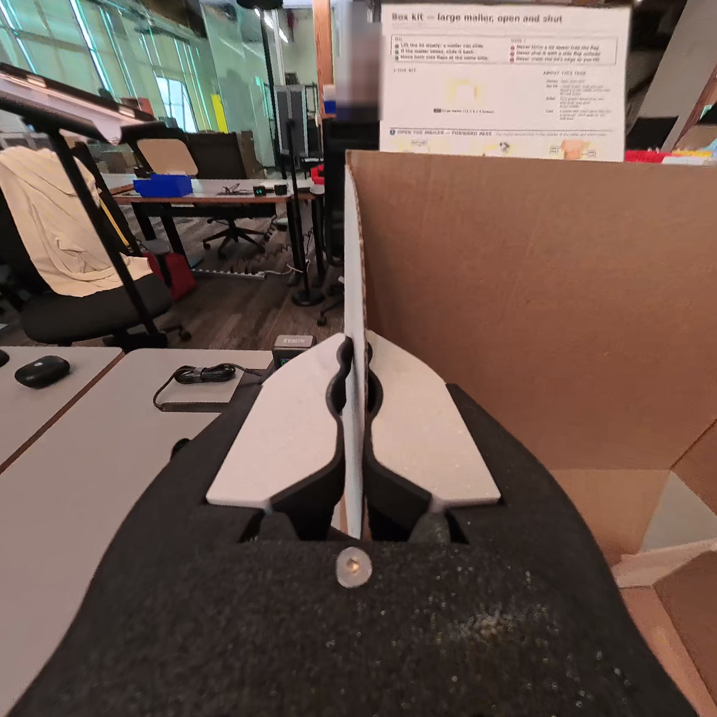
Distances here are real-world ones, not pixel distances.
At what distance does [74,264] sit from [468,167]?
1852 mm

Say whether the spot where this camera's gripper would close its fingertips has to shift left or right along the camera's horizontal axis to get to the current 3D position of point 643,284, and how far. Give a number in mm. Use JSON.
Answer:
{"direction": "right", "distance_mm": 161}

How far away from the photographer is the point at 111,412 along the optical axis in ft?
1.703

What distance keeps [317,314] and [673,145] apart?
20.214 ft

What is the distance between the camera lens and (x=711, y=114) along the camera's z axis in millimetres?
3042

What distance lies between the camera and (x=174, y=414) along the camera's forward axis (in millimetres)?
514

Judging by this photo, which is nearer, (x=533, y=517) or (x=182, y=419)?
(x=533, y=517)

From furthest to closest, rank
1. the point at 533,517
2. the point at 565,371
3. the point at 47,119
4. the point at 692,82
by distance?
the point at 692,82 > the point at 47,119 > the point at 565,371 > the point at 533,517

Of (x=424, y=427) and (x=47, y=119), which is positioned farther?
(x=47, y=119)

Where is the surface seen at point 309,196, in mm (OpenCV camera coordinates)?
(-317, -1046, 1939)

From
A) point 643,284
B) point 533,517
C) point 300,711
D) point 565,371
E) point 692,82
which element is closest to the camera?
point 300,711

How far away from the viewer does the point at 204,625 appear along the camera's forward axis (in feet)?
0.141

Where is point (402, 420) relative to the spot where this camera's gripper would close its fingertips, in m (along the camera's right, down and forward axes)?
(0.013, 0.027, -0.061)

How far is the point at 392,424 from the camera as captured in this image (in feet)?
0.265

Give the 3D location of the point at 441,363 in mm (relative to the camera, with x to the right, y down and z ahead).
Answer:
(56, 4, 205)

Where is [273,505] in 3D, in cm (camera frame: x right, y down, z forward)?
(-1.7, 3.0, 6.2)

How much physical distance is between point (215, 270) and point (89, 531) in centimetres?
258.8

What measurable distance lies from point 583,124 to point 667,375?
317 mm

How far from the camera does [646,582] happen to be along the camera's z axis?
0.271 m

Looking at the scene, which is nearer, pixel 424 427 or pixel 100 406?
pixel 424 427

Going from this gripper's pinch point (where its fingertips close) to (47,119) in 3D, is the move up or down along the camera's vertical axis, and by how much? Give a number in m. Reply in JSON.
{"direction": "up", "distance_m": 0.369}

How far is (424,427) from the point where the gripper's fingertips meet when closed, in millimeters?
72

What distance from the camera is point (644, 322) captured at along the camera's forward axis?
18.4 cm

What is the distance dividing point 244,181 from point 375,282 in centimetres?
280.5

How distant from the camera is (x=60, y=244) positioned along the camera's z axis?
1.312 metres

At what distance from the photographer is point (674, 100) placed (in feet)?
16.270

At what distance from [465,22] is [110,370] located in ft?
2.578
